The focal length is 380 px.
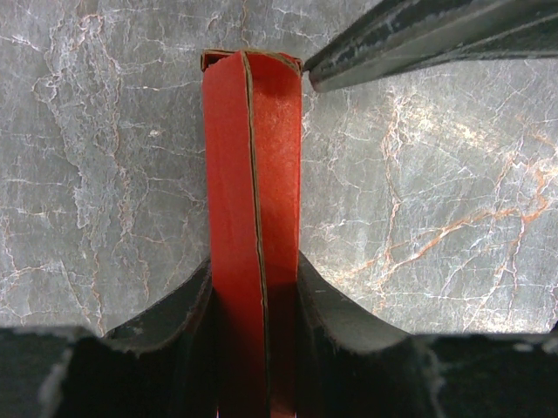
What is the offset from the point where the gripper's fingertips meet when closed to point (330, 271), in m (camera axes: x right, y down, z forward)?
(0.035, 0.012, 0.041)

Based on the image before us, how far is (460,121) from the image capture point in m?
0.176

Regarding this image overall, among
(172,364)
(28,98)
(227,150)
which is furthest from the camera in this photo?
(28,98)

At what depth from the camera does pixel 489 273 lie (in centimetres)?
19.4

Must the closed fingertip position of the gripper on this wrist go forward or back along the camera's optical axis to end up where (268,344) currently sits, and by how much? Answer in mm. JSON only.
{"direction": "back", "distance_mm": 44}

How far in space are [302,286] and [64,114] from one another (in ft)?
0.452

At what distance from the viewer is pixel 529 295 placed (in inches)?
7.80

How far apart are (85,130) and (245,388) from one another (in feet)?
0.439

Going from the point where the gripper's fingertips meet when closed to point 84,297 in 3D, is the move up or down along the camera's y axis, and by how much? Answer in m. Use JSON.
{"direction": "down", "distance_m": 0.026}

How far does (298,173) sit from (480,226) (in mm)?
128

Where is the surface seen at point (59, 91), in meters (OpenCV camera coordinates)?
(-0.099, -0.053, 0.164)

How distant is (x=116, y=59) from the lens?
0.163 metres

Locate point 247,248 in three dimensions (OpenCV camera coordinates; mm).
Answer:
(-8, 10, 97)

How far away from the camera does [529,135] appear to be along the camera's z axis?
17.9cm

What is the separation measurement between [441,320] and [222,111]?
0.168 meters

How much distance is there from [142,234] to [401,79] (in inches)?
5.55

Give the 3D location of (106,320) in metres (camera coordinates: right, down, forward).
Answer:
(-0.090, 0.058, 0.191)

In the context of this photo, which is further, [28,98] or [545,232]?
[545,232]

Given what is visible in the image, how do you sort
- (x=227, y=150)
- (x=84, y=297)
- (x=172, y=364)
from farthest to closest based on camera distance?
(x=84, y=297) → (x=227, y=150) → (x=172, y=364)

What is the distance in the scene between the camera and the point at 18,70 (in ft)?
0.530

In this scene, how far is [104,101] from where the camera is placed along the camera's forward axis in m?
0.166

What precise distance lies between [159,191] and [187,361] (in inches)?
4.94

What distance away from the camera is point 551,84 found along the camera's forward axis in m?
0.174

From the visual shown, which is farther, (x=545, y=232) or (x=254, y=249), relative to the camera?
(x=545, y=232)

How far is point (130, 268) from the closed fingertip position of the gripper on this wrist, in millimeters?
76

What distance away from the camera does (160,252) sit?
184 mm

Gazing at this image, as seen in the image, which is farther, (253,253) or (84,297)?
(84,297)
